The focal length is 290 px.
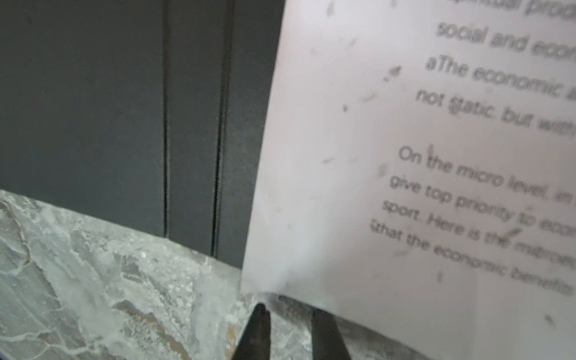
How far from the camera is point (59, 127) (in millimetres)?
107

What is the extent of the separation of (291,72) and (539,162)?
0.190 ft

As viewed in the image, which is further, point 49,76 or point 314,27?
point 49,76

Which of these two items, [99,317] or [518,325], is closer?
[518,325]

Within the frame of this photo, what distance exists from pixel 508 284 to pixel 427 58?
55 mm

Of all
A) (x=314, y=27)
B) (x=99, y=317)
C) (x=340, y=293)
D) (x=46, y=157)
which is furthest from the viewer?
(x=99, y=317)

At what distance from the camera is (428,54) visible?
0.198 feet

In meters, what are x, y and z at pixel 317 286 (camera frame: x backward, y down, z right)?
(-0.091, 0.030, 0.009)

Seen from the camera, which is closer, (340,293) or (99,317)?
(340,293)

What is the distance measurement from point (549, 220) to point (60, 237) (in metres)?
0.176

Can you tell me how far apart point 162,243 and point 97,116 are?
4.9cm

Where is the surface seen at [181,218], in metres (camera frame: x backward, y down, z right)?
(-0.103, 0.012, -0.037)

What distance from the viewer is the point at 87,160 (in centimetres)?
10.8

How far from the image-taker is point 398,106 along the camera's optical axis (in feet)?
0.216

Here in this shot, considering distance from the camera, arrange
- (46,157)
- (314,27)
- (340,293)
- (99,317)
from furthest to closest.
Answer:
(99,317) > (46,157) > (340,293) > (314,27)

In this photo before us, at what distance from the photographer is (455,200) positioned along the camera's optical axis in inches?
2.72

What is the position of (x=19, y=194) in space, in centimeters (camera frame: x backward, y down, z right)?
(-13.1, 0.5, -11.9)

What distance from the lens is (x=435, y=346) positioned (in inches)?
3.38

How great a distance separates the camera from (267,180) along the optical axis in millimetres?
85

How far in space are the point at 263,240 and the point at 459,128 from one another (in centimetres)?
6.1

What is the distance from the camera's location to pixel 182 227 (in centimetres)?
10.4

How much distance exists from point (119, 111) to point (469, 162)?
102 mm

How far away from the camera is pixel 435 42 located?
0.059m
